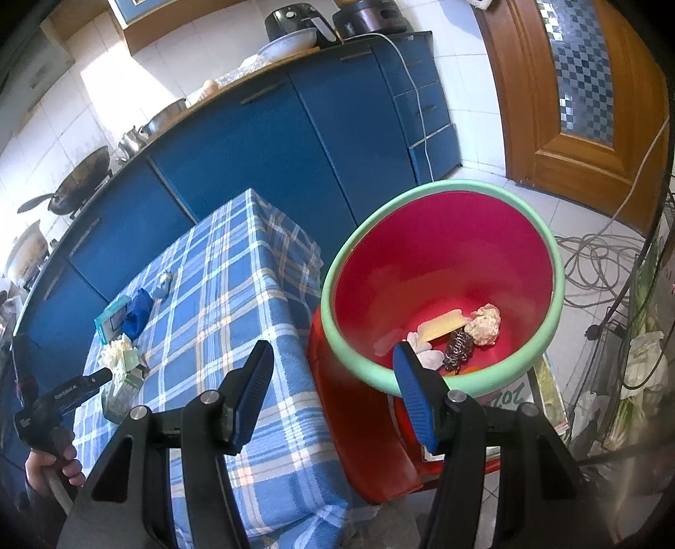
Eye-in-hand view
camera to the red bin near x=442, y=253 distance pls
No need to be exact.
Looks like 352 mm.

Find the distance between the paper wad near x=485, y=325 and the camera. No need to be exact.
Its depth is about 358 mm.

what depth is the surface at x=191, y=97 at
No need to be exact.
Approximately 813 mm.

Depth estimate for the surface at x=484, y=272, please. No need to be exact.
Roughly 340 mm from the viewpoint.

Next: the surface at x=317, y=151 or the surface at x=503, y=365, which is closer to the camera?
Going with the surface at x=503, y=365.

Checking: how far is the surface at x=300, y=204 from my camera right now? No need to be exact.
Estimated at 832 mm.

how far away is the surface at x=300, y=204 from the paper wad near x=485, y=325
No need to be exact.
It's about 672 mm.

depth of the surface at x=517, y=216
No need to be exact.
Somewhere near 224 mm.

